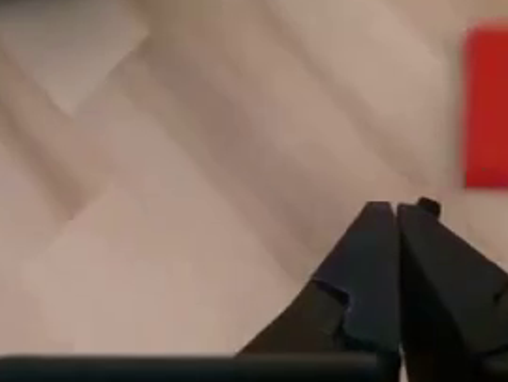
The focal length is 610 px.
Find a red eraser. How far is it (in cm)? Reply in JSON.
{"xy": [501, 104], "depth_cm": 17.6}
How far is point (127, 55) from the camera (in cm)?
20.0
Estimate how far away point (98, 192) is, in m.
0.20
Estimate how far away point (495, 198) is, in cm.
18.0
